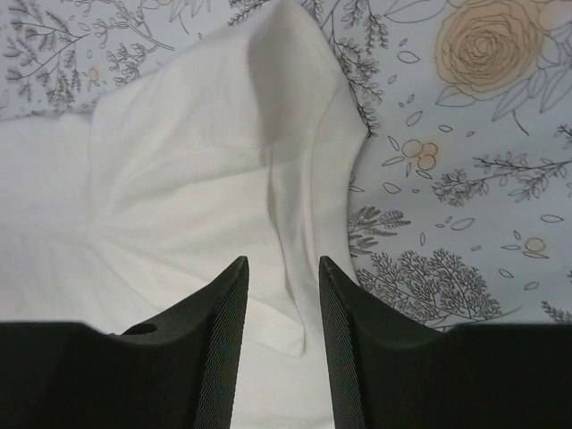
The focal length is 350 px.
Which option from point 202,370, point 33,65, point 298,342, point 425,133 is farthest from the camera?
point 33,65

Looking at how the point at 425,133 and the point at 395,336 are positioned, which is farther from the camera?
the point at 425,133

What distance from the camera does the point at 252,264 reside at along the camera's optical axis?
0.234 meters

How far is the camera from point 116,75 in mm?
243

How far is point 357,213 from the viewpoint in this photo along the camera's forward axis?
0.644 feet

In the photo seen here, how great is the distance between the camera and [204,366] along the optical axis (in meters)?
0.069

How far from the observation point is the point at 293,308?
240 millimetres

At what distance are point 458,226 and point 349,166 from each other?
0.062m

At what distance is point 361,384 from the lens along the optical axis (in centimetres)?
6.2

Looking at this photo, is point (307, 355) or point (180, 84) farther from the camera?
point (307, 355)

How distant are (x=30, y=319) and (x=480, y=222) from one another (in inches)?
20.45

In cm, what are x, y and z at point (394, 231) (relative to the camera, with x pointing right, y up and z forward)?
(5.9, -0.7, 19.0)

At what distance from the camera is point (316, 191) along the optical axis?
203 millimetres

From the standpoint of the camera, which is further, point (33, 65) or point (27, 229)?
point (27, 229)

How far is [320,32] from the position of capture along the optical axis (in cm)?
17.2

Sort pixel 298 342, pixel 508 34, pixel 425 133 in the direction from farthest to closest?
pixel 298 342 → pixel 425 133 → pixel 508 34

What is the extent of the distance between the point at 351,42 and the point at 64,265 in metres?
0.352

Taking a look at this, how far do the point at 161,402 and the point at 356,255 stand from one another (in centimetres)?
16.2

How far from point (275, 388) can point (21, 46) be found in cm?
34.0

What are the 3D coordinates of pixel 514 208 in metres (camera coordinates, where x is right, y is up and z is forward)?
(0.105, 0.005, 0.160)

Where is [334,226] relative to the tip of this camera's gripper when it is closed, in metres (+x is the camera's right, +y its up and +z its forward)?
(0.030, 0.014, 0.056)

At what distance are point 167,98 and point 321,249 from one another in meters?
0.125

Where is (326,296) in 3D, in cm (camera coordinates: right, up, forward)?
(1.3, -2.5, 11.3)

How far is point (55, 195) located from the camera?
1.070 feet

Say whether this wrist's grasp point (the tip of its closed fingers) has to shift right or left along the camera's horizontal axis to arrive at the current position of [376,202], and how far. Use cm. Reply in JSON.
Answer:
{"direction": "right", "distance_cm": 5.0}

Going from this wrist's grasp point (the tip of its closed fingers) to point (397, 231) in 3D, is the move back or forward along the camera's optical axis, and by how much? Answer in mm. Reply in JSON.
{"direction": "forward", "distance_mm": 40}

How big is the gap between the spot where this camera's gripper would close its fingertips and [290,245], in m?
0.075
